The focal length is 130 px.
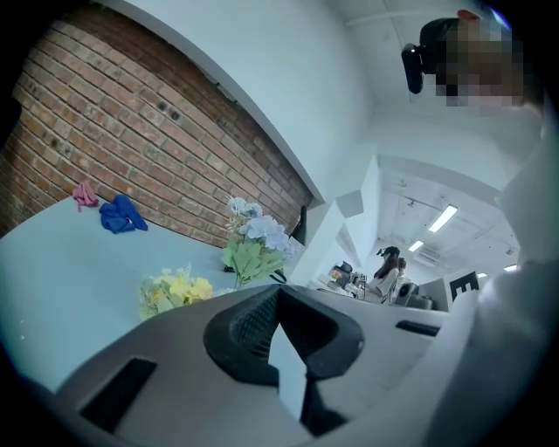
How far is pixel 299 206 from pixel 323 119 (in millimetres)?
661

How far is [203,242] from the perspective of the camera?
648mm

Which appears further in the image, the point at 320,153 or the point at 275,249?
the point at 320,153

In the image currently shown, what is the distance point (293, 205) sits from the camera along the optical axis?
1.012 metres

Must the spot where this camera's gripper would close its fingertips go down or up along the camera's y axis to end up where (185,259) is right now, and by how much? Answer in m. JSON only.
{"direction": "down", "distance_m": 0.088}

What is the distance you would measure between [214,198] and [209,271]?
1.140 feet

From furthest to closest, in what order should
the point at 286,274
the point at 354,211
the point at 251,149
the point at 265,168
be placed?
the point at 354,211 → the point at 286,274 → the point at 265,168 → the point at 251,149

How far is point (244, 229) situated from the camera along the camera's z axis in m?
0.239

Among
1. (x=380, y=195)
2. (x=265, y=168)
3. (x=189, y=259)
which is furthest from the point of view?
(x=380, y=195)

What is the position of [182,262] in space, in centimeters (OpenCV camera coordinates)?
(-33.2, 14.5, 39.2)

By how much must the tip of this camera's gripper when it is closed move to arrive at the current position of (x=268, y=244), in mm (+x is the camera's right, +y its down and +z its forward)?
(-24, -11, 119)

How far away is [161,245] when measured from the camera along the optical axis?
0.378 m

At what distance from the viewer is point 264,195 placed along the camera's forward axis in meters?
0.801

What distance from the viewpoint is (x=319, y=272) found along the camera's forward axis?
4.900 ft

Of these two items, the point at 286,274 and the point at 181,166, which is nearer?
the point at 181,166

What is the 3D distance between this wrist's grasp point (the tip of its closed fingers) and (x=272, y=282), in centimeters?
67.1

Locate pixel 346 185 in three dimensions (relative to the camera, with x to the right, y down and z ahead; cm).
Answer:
(55.7, -29.1, 97.8)

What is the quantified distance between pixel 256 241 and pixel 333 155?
986mm

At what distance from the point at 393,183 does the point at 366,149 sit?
1.958 metres

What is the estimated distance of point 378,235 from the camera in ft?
13.927

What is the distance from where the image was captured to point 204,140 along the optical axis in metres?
0.486

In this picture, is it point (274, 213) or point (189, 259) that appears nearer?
point (189, 259)

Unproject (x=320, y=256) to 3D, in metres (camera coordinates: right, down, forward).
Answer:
(0.412, 0.334, 1.195)

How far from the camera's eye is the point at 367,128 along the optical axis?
1.139 meters

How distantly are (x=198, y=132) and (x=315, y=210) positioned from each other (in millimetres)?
951

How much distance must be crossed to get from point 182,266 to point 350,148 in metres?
1.479

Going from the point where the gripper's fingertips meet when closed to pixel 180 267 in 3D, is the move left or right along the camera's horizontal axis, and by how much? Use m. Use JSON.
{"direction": "left", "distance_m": 0.325}
